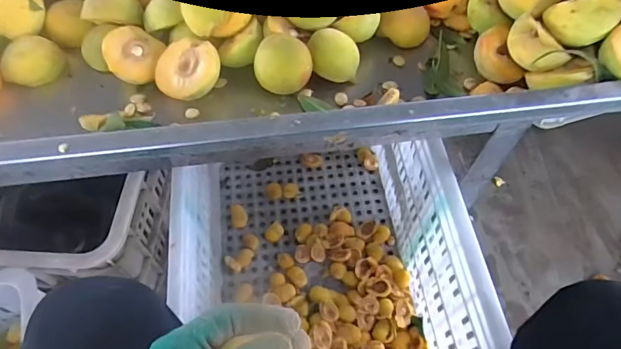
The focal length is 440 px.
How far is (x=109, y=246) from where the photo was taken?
1.670 feet

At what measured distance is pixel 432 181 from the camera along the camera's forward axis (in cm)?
60.2

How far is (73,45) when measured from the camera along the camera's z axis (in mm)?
501

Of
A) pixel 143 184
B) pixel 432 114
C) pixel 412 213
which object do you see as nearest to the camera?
pixel 432 114

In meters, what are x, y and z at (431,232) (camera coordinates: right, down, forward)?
(0.172, 0.083, 0.629)

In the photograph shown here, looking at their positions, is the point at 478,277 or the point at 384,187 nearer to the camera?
the point at 478,277

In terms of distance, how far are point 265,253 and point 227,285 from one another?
0.084 meters

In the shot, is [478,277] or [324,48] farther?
[478,277]

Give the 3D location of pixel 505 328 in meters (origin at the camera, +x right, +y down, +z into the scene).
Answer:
(0.204, 0.162, 0.463)

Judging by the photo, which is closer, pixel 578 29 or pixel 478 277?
pixel 578 29

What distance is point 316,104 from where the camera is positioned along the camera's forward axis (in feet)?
1.486

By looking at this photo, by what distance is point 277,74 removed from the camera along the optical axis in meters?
0.435

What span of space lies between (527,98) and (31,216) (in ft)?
2.127

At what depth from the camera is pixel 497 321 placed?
0.471 meters

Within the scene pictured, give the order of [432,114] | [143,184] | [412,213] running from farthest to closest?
[412,213]
[143,184]
[432,114]

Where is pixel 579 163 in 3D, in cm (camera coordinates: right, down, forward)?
(56.2, -2.4, 92.4)

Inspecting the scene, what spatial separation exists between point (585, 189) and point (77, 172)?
900 millimetres

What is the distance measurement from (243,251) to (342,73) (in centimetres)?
43.3

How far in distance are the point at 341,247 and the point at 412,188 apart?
173 mm

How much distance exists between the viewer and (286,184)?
0.857 meters

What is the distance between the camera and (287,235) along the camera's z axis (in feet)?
2.652

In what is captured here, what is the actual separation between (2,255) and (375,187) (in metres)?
0.601

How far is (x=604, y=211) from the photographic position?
2.816 feet
